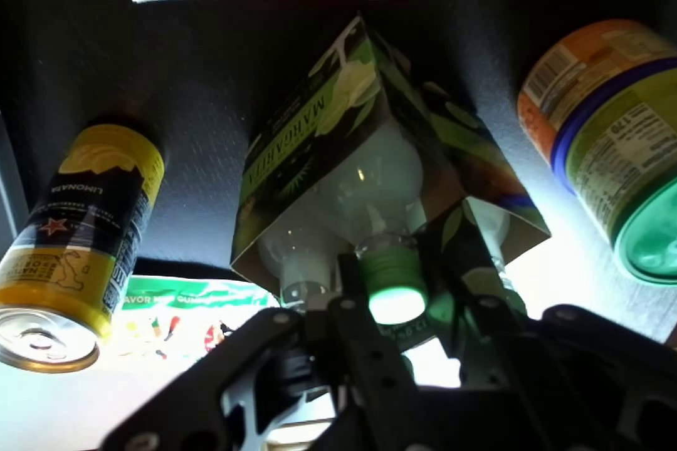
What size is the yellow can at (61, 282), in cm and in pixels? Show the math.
True size ≈ 14.4 cm
Opposite edges: (17, 366), (140, 134)
Apparent size = √((140 - 17)² + (366 - 134)²) = 263 px
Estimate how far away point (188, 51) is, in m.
0.261
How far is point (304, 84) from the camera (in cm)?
25.8
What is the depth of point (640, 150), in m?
0.197
